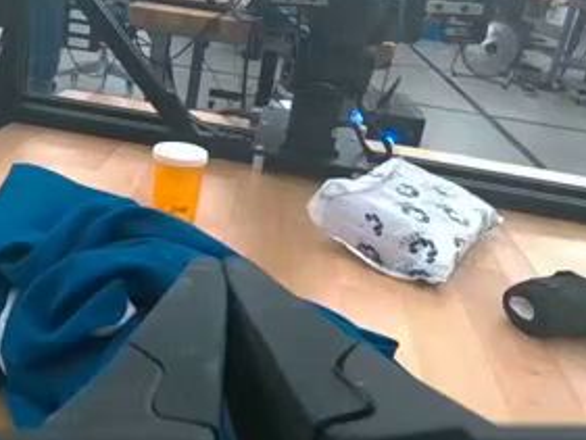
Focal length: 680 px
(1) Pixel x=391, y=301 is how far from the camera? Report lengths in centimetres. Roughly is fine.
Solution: about 53 centimetres
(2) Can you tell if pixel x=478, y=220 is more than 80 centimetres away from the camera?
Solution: no
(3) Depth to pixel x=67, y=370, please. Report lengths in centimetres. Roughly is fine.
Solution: about 29 centimetres
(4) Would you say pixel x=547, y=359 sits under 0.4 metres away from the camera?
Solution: no
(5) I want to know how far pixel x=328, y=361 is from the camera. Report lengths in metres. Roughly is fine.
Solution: about 0.07 metres
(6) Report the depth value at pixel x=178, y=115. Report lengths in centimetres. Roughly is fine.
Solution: about 74 centimetres
